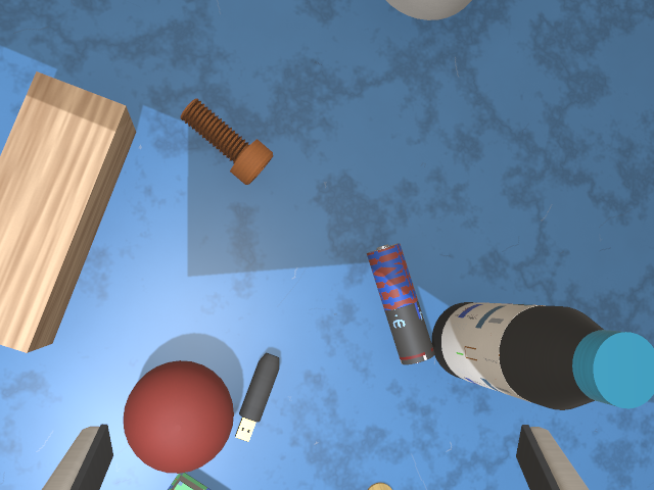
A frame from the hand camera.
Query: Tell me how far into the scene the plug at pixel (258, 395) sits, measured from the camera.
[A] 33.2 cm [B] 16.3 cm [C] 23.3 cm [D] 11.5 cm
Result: [A] 33.2 cm
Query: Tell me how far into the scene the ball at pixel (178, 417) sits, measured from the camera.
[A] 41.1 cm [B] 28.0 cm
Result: [B] 28.0 cm
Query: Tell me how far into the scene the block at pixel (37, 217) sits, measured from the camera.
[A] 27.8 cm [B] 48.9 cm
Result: [A] 27.8 cm
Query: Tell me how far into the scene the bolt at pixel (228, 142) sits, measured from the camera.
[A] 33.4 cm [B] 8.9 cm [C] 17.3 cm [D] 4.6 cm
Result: [A] 33.4 cm
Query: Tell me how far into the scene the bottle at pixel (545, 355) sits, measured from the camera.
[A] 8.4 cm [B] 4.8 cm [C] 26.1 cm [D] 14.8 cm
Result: [C] 26.1 cm
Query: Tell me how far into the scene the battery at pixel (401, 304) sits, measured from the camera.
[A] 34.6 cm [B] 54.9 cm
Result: [A] 34.6 cm
